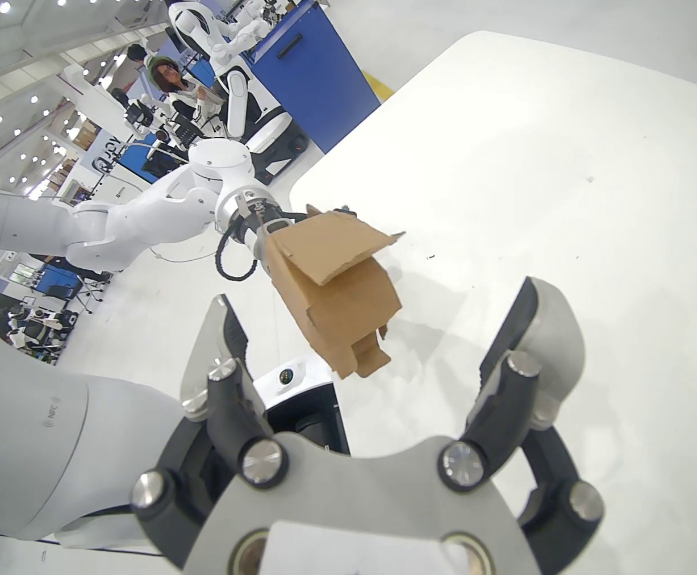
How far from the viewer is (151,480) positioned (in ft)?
0.221

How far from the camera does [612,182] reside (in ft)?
0.925

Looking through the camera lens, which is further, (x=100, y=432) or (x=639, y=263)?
(x=100, y=432)

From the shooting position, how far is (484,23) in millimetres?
1754

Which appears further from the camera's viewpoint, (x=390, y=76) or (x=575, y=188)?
(x=390, y=76)

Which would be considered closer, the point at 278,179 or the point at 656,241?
the point at 656,241

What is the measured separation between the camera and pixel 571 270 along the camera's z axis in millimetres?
273

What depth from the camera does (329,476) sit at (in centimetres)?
5.7

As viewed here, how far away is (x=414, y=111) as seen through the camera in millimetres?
558

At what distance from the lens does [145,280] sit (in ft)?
11.312

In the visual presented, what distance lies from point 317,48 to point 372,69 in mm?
1532

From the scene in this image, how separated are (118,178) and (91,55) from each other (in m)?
2.627

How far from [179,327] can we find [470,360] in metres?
2.624

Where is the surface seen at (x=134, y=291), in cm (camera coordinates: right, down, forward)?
(-274.7, 4.8, 351.3)

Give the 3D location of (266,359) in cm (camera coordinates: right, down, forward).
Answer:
(-44.2, 40.6, 155.6)

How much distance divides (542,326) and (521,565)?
0.189ft

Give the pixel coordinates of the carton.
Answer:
[334, 286]

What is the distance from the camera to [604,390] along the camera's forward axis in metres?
0.222
